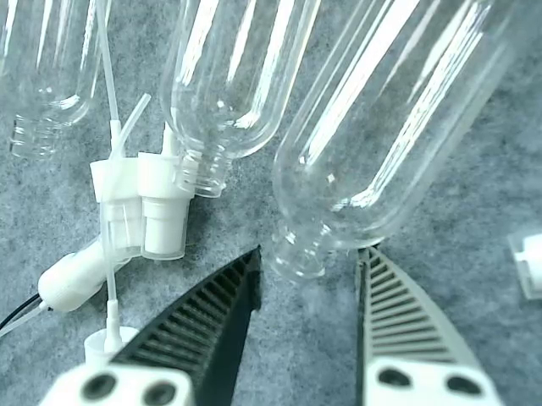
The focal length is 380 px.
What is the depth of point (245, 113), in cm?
13.1
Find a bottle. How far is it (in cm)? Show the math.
Position in the image: (412, 68)
Endpoints: (319, 74), (443, 160)
Size in pixels = √((443 - 319)² + (160 - 74)²) = 151 px
Real size ≈ 4.5 cm
Distance = focal length · real size / size in pixels = 380 · 4.5 / 151 = 11.3 cm
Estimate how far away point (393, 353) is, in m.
0.080
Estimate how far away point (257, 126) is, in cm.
13.0
